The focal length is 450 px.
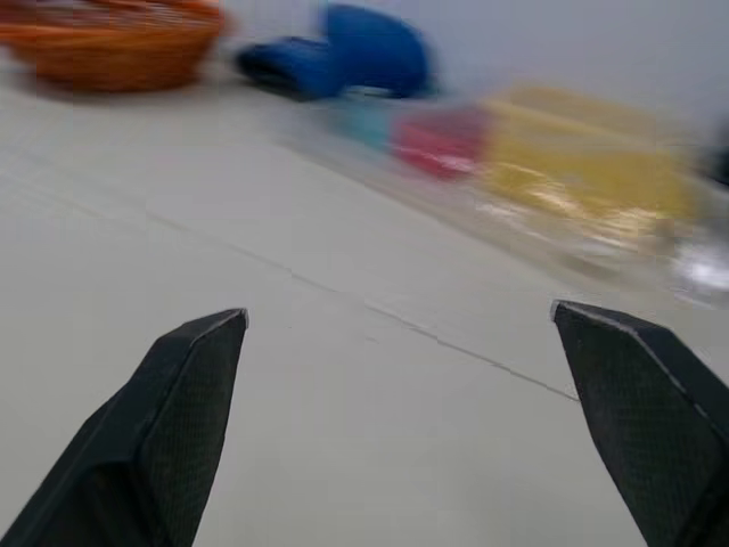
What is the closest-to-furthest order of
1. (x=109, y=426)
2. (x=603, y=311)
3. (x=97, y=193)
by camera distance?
(x=109, y=426) → (x=603, y=311) → (x=97, y=193)

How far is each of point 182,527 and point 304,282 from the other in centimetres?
19.0

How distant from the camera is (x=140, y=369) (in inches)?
2.69

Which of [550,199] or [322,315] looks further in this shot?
[550,199]

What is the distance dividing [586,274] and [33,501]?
0.30m

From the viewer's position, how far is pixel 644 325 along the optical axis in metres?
0.08

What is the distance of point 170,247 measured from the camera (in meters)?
0.26

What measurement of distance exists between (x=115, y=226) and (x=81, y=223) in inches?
0.77

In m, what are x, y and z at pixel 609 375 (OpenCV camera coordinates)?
(0.044, 0.018, 0.080)

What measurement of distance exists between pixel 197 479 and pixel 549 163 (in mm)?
321

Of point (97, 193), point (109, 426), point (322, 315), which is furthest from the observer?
point (97, 193)

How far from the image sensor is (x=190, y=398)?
0.07 meters

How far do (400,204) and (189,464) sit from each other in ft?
0.95

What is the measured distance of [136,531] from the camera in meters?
0.06

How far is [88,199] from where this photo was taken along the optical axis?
287 mm

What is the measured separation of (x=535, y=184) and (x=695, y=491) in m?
0.30

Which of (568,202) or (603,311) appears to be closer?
(603,311)

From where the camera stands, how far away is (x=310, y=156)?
0.38 m

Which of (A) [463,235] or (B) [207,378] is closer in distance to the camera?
(B) [207,378]

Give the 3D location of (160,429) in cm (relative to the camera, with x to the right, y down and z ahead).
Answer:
(-2.8, 2.1, 6.1)

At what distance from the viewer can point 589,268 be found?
0.30 meters

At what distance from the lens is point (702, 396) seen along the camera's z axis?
0.06 m

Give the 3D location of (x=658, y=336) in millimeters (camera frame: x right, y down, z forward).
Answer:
(48, 10, 73)
